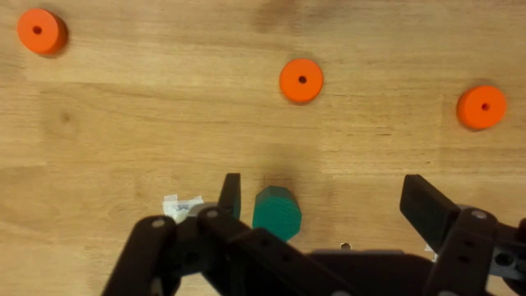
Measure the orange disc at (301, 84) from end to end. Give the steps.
True size ≈ 3.7 cm
Opposite edges: (301, 58), (301, 102)
Size in pixels = 102 − 58 = 44 px
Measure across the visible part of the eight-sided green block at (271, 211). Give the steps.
True size ≈ 3.7 cm
Opposite edges: (254, 209), (301, 217)
Size in pixels = √((301 − 254)² + (217 − 209)²) = 48 px
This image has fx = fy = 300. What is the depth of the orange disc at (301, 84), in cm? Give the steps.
Distance = focal length × true size / size in pixels = 300 × 3.7 / 44 = 25.2 cm
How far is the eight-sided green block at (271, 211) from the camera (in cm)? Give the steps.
Distance = focal length × true size / size in pixels = 300 × 3.7 / 48 = 23.1 cm
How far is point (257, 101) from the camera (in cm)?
27.0
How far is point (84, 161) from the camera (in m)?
0.277
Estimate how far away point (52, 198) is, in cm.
28.2
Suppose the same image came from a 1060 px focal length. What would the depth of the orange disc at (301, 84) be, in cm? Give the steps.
Distance = focal length × true size / size in pixels = 1060 × 3.7 / 44 = 89.1 cm
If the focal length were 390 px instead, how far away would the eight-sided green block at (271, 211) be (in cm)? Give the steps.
Distance = focal length × true size / size in pixels = 390 × 3.7 / 48 = 30.1 cm
